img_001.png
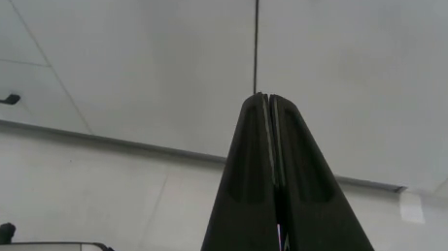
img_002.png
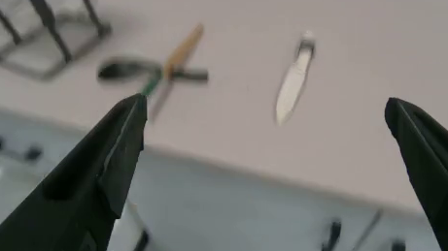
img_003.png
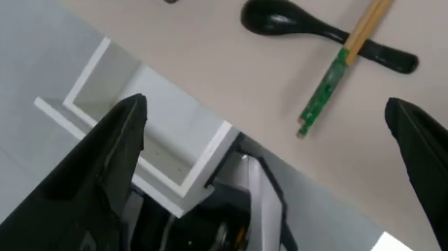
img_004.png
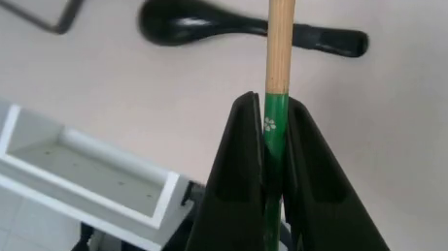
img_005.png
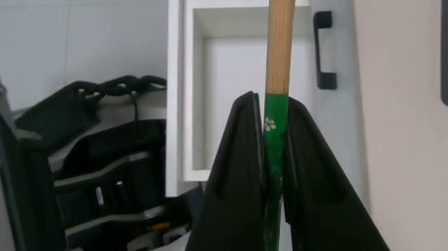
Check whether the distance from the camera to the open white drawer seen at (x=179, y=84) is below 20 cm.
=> No
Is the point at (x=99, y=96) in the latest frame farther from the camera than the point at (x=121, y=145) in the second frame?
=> Yes
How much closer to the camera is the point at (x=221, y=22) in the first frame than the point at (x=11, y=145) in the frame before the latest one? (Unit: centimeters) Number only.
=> 13.1
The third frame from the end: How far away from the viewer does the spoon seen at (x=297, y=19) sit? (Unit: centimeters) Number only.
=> 28.6
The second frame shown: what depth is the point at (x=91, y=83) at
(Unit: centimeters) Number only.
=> 47.3
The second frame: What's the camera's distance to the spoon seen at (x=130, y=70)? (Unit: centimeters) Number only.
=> 48.2
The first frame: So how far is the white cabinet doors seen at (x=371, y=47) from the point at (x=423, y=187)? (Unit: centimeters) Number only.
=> 40.3
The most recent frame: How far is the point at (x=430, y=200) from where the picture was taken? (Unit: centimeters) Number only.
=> 24.3
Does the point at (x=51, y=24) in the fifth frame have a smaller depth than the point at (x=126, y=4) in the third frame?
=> No
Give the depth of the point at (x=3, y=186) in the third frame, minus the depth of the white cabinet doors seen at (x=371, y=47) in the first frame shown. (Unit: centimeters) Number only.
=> 90.9
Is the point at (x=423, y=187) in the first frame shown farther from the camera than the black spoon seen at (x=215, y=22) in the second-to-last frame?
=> Yes
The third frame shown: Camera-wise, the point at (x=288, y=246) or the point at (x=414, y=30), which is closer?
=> point at (x=414, y=30)
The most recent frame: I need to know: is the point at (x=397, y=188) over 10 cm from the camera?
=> Yes
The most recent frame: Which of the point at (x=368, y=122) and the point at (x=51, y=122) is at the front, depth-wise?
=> point at (x=368, y=122)
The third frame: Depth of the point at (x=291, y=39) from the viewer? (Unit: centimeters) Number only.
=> 30.2
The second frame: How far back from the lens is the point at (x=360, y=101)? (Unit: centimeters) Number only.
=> 44.2
